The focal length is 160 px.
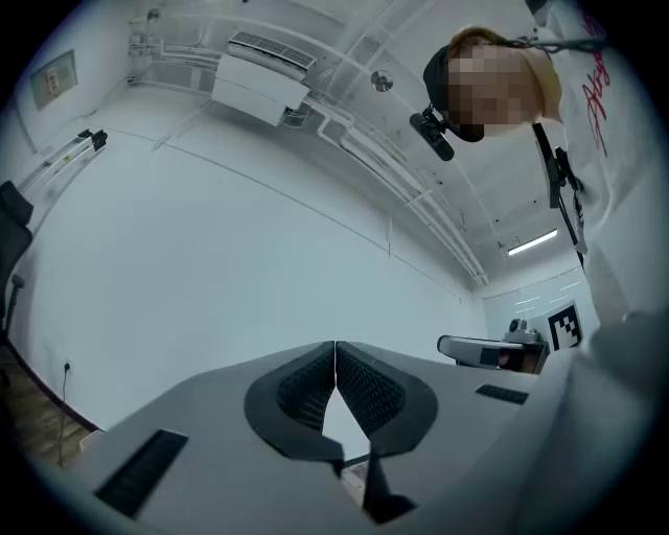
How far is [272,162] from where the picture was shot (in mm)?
1263

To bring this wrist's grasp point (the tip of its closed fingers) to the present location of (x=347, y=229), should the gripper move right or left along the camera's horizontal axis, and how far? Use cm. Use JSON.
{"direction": "right", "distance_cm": 11.8}

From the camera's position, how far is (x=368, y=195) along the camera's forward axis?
6.343ft

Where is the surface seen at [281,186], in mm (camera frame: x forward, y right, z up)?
(1245, -458, 684)

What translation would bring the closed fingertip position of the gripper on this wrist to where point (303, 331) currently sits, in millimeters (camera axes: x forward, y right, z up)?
(882, -214, -389)

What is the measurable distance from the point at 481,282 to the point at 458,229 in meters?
2.180

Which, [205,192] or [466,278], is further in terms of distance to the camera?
[466,278]

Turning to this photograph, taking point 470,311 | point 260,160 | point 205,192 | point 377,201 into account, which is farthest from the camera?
point 470,311

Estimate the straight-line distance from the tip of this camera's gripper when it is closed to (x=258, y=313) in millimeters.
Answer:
928

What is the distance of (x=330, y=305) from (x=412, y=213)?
7.612 feet

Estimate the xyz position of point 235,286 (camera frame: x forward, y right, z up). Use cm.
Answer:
(84.7, -59.0, -12.9)

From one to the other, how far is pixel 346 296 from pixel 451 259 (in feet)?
10.198

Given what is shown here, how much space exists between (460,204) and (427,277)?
5.681 ft

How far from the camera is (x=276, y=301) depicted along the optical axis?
0.960 meters

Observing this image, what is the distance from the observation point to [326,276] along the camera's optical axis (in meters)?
1.219

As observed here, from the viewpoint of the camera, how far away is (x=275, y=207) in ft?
3.781

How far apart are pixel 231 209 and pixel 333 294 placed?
974mm

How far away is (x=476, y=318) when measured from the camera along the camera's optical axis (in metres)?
3.296

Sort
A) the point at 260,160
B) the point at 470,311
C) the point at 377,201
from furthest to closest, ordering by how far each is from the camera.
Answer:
the point at 470,311, the point at 377,201, the point at 260,160

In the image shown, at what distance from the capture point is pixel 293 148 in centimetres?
147.0

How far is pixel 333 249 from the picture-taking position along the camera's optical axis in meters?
1.338

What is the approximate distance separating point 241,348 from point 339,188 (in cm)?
170.3

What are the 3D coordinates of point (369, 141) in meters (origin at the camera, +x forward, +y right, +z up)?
(1.286, 0.339, 1.208)

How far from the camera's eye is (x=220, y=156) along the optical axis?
0.987m

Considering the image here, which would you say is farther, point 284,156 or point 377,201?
point 377,201

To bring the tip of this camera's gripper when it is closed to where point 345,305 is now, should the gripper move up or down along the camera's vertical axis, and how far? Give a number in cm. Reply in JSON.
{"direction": "down", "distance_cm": 26.8}

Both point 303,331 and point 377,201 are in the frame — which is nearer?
point 303,331
